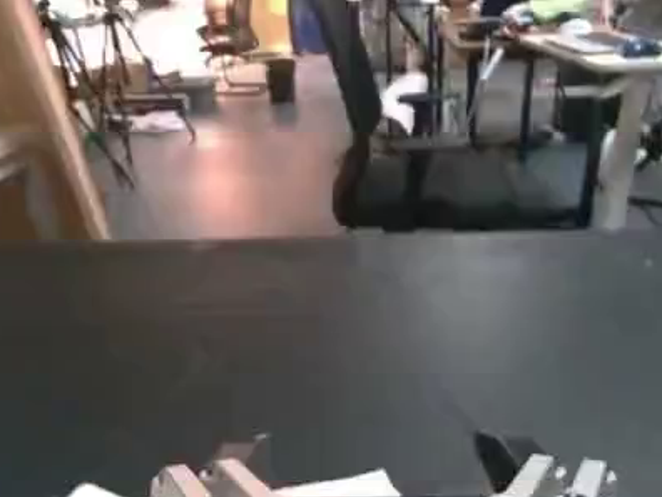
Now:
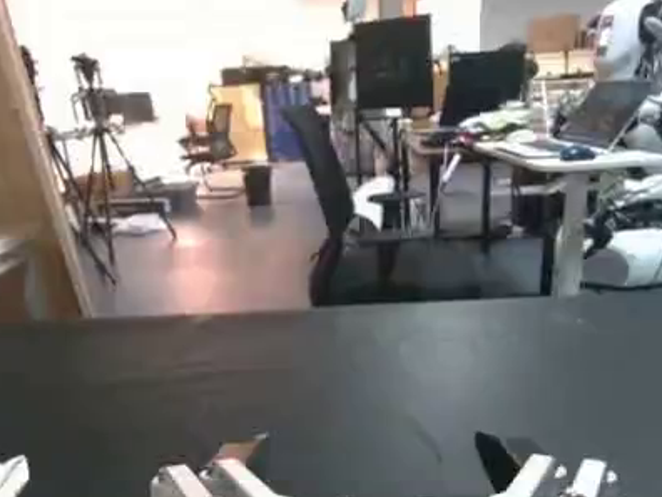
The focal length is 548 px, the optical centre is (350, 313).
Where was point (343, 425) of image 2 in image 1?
[360, 388]
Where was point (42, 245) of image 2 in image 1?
[43, 148]
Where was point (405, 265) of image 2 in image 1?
[437, 176]
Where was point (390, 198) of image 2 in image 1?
[422, 98]
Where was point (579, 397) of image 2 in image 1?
[646, 363]
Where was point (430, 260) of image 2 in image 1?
[463, 170]
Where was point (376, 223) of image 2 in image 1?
[406, 126]
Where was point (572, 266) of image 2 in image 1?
[621, 183]
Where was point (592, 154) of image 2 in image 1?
[660, 50]
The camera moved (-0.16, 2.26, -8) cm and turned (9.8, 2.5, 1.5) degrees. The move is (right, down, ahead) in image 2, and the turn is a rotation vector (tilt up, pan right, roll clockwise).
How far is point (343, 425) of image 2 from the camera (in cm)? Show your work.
Match in image 1: (360, 388)
Lens distortion: small
With the camera's turn undone = (360, 388) rotated by (-9.8, -2.5, -1.5) degrees = (339, 487)
Parallax in y = 487 - 425 = 62 px
Pixels from centre = 487 - 313 = 174 px
Depth = (focal length * move down - pixels from centre * move ahead) / parallax = (548 * 2.26 - 174 * (-8)) / 62 = (1238.48 - (-1392)) / 62 = 2630.48 / 62 = 42.4 cm
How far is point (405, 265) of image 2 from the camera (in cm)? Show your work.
Match in image 1: (437, 176)
Lens distortion: small
With the camera's turn undone = (437, 176) rotated by (-9.8, -2.5, -1.5) degrees = (408, 271)
Parallax in y = 271 - 265 = 6 px, too small to triangulate
Estimated depth ~ 172.8 cm
